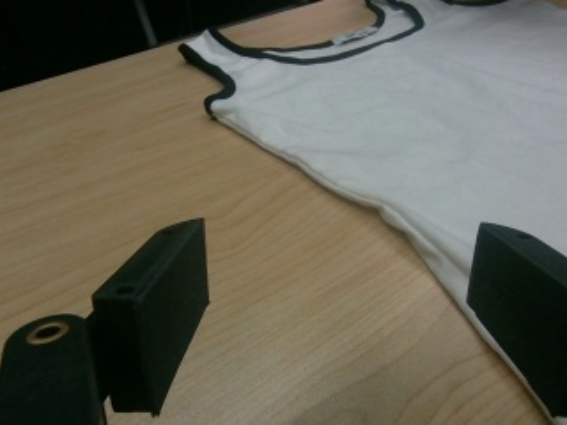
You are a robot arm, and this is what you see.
the spot at (22,54) depth (from camera) (meters)	1.281
the spot at (374,177) depth (from camera) (meters)	0.202
the spot at (66,66) depth (from camera) (meters)	1.487
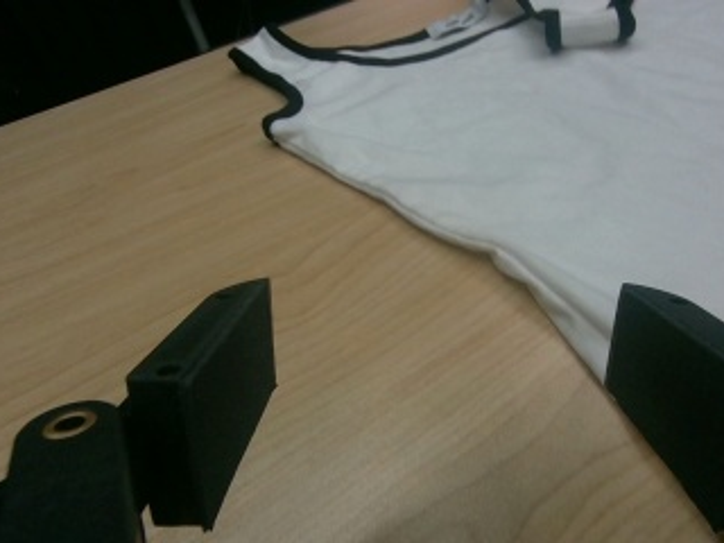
the spot at (229,145) depth (from camera) (meters)	0.303
the spot at (157,28) depth (from camera) (meters)	1.570
the spot at (541,191) depth (from camera) (meters)	0.199
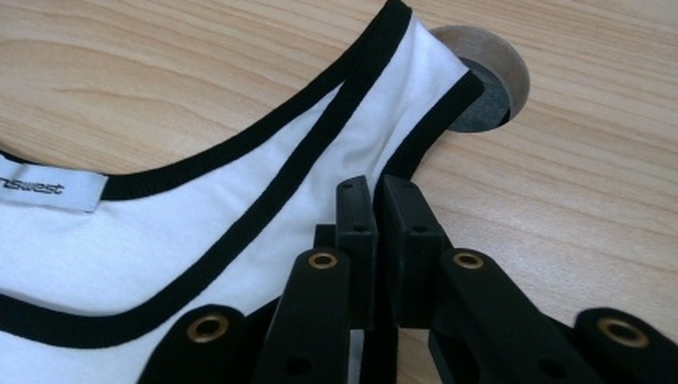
the spot at (387,50) depth (from camera) (meters)	0.118
the spot at (147,159) depth (from camera) (meters)	0.125
the spot at (48,48) depth (from camera) (meters)	0.145
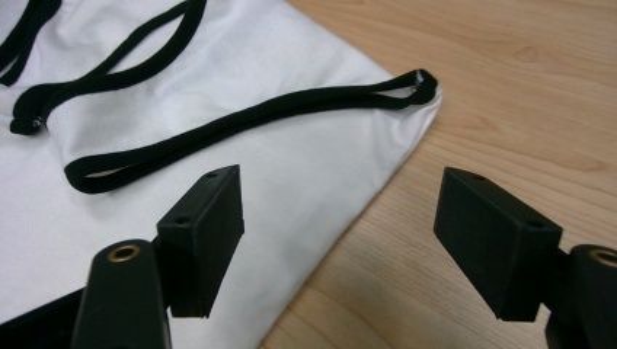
the spot at (15,109) depth (from camera) (meters)	0.175
the spot at (66,237) depth (from camera) (meters)	0.143
the spot at (296,51) depth (from camera) (meters)	0.191
